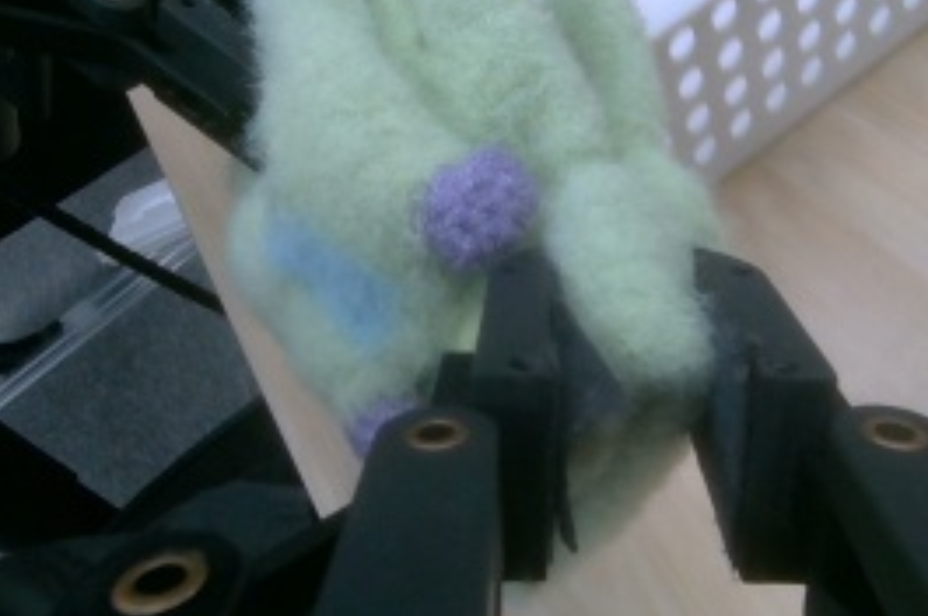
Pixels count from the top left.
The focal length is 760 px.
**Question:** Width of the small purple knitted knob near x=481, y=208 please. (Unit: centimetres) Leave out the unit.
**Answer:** 1.4

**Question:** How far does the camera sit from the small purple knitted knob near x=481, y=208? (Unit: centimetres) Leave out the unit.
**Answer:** 8.4

